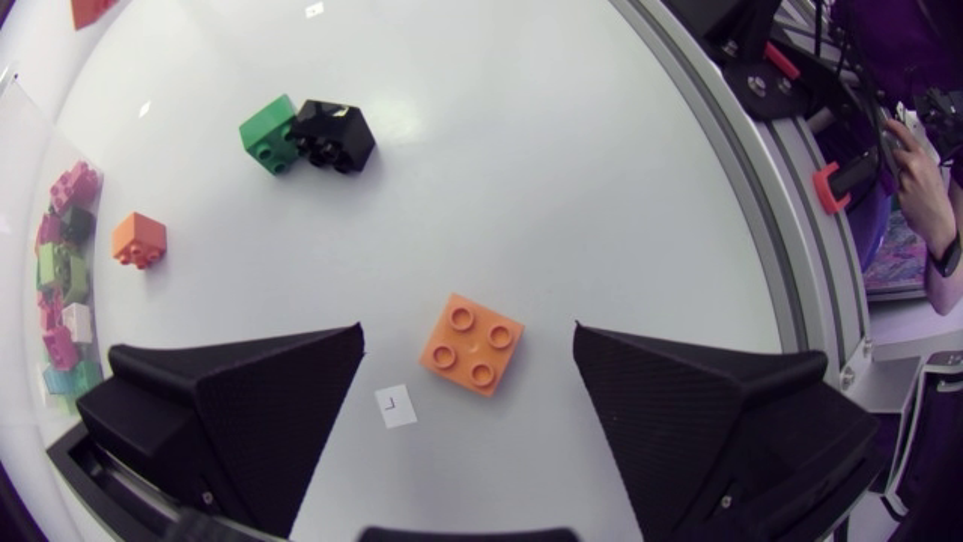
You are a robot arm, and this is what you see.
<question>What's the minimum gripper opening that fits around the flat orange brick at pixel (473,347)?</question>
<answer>3.1 cm.</answer>
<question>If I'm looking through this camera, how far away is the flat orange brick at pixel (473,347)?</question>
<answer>12.7 cm.</answer>
